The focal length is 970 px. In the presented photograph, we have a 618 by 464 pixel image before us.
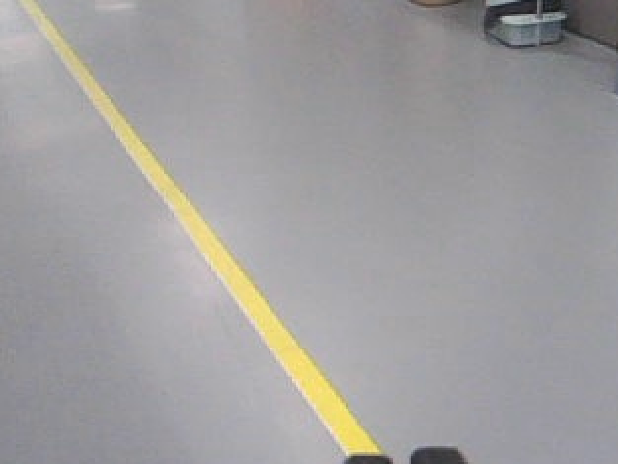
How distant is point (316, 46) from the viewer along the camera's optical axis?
358.8 cm

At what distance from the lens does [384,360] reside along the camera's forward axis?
5.990ft

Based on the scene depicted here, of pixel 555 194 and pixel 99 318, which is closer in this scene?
pixel 99 318

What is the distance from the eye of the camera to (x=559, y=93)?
3042mm

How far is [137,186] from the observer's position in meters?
2.600

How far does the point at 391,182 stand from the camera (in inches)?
99.66

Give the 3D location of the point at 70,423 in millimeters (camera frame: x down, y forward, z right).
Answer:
(334, 1734, -412)

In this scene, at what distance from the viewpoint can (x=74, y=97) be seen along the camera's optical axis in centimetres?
323.5

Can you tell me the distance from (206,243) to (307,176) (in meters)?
0.416

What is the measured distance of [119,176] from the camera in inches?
104.72

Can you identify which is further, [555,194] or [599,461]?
[555,194]

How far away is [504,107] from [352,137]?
0.506m

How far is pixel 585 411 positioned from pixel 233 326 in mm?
715

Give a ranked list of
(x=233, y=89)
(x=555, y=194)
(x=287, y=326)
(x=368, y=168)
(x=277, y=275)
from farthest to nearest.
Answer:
(x=233, y=89), (x=368, y=168), (x=555, y=194), (x=277, y=275), (x=287, y=326)

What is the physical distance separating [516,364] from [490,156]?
97.8 centimetres

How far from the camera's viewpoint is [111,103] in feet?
10.422

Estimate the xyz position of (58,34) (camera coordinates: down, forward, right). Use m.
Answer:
(-0.748, 3.877, -0.944)

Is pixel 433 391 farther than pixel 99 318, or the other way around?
pixel 99 318

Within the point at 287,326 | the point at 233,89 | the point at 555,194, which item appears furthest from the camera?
the point at 233,89

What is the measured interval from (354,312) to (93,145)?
1209mm

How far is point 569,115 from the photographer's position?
288.1 centimetres

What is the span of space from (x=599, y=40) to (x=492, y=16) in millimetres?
396

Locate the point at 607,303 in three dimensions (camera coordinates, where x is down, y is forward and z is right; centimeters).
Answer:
(14.5, 194.8, 61.0)
